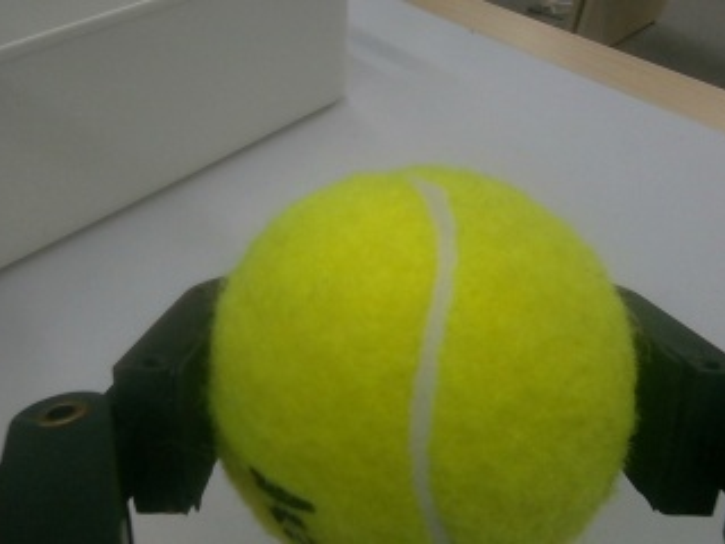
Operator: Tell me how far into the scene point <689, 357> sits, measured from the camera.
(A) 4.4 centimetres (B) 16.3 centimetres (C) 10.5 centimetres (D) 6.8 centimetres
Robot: (D)
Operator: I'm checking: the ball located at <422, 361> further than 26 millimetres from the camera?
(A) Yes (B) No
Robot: (A)
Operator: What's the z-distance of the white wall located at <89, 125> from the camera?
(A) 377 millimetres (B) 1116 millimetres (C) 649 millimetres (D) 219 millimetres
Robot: (D)
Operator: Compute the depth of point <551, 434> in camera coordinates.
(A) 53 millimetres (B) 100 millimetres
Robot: (A)
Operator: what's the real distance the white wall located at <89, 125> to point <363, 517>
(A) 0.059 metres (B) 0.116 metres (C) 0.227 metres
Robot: (C)
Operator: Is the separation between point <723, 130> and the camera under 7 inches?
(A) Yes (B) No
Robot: (B)
